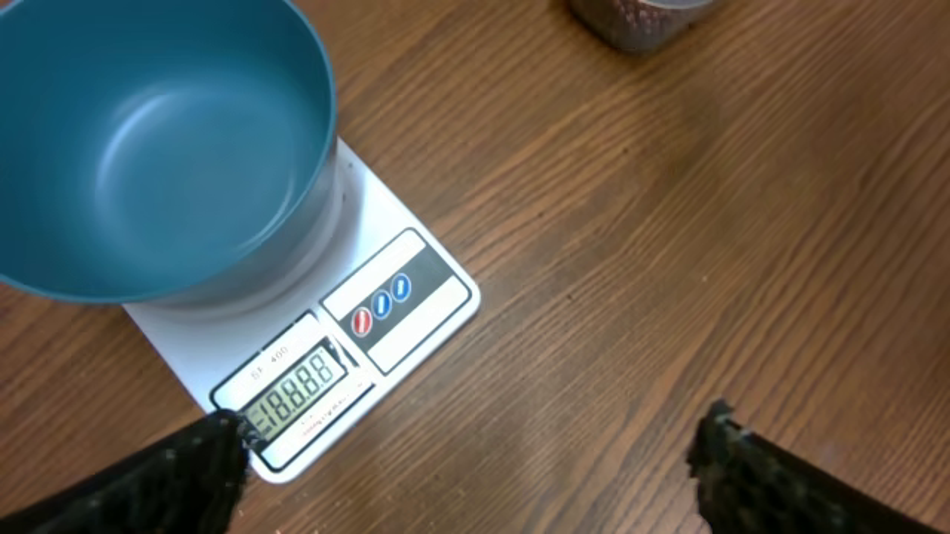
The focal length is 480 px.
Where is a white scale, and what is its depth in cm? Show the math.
Location: (291, 355)
Edge pixels: (198, 402), (414, 217)
Size in pixels = sqrt((414 - 198)**2 + (402 - 217)**2) = 284 px
True size ~ 15.0 cm
Depth = focal length * true size / size in pixels = 480 * 15.0 / 284 = 25.4 cm
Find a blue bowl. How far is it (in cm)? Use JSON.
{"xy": [169, 97], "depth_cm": 26.8}
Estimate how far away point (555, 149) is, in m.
0.324
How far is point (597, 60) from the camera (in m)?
0.346
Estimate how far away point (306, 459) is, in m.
0.248
